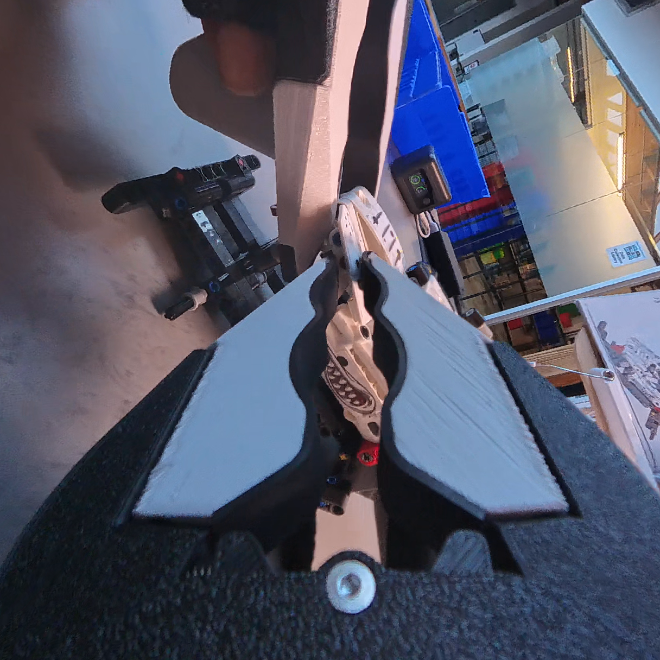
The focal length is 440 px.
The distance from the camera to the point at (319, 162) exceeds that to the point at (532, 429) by 2 inches.
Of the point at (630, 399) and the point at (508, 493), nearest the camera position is the point at (508, 493).
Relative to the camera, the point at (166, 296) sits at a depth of 6 inches.
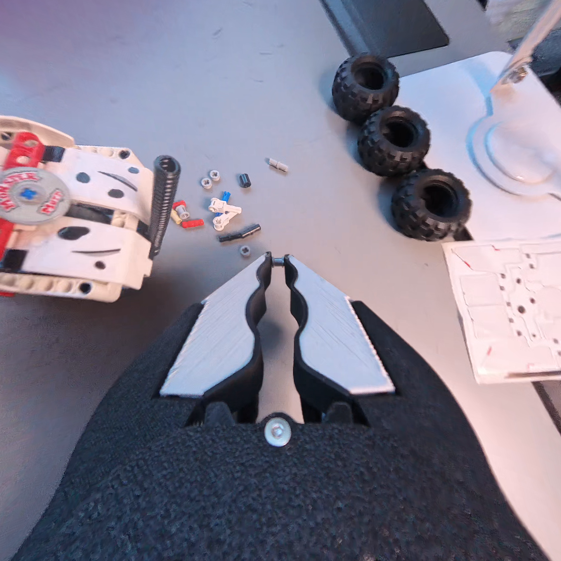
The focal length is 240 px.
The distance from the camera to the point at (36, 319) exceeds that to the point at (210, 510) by 4 inches.
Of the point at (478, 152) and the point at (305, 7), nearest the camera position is the point at (478, 152).
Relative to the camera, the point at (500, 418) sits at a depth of 6 inches.
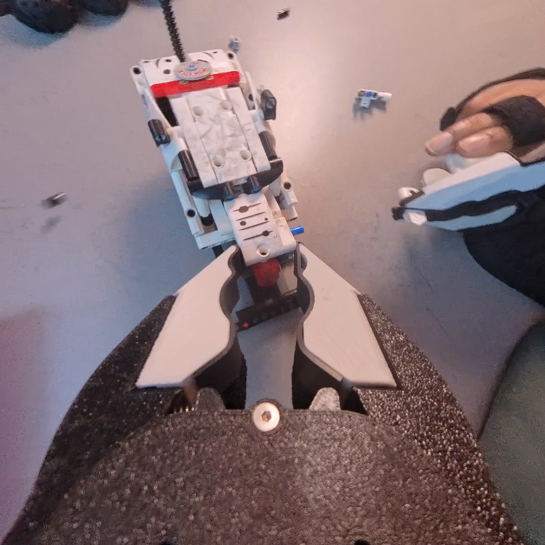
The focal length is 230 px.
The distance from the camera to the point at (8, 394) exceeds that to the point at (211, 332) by 3 inches.
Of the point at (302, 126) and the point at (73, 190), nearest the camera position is the point at (73, 190).
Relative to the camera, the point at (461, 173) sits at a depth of 6 inches.
